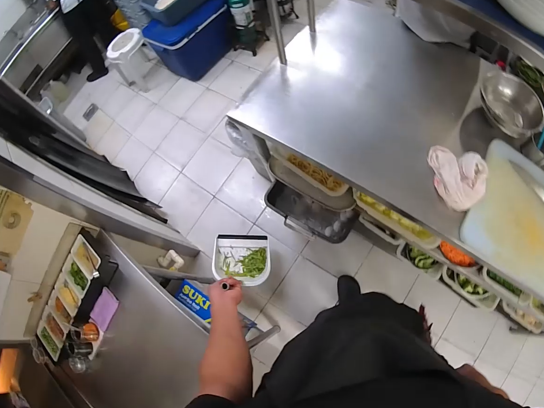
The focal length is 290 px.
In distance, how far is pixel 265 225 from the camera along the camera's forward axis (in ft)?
5.467

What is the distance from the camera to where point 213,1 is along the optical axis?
177.0 cm

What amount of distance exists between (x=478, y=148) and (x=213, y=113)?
1.706 m

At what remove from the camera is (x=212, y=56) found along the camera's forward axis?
2030 mm

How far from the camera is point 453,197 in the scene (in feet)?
2.028

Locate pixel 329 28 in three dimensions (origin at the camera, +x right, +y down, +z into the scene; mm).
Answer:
(203, -641, 908)

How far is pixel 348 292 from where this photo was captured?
4.514ft

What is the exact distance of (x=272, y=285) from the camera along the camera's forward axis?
156.3 cm

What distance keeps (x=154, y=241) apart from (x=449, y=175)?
1.216 m

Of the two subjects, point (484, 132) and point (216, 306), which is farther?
point (484, 132)

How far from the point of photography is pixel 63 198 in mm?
732

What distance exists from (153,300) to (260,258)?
58.4 cm

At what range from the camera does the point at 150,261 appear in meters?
1.268

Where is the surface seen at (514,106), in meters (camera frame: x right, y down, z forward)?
(0.760, -0.301, 0.636)

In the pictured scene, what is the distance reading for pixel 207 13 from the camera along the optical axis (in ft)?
5.718

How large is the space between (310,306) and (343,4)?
144.7 centimetres

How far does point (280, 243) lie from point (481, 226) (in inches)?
45.89

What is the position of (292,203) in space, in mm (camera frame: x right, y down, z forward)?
(90, 0, 1309)

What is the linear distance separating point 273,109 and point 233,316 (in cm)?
58.4
